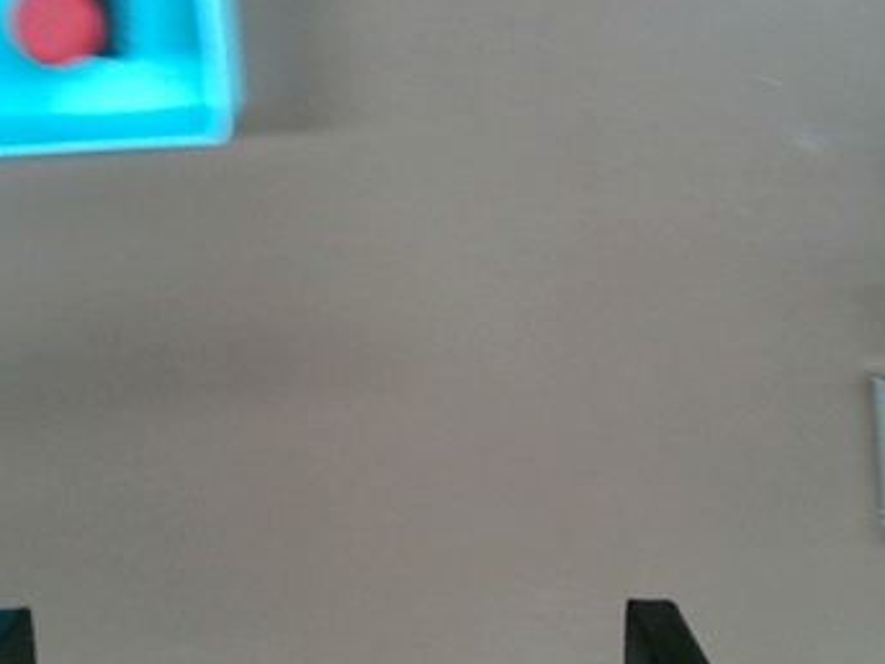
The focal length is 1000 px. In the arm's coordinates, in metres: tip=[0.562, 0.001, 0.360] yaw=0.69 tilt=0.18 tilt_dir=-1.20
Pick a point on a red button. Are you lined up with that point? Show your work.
Red button: pixel (63, 32)
Spot straight below the gripper: (419, 185)
Error right in the image ≈ -0.150 m
Error up in the image ≈ 0.085 m
Image right, in the arm's axes = (cos(yaw), sin(yaw)) = (cos(0.69), sin(0.69)) = (0.771, 0.637)
Image up, in the arm's axes = (-sin(yaw), cos(yaw)) = (-0.637, 0.771)
Move = error right × image right + error up × image up = -0.150 × (0.771, 0.637) + 0.085 × (-0.637, 0.771) = (-0.170, -0.030) m
New position = tip + move = (0.562, 0.001) + (-0.170, -0.030) = (0.392, -0.029) m
Distance to move = √((-0.170)² + (-0.030)²) = 0.173 m
Lined up (within 0.02 m)? 0.173 ≥ 0.02, so no
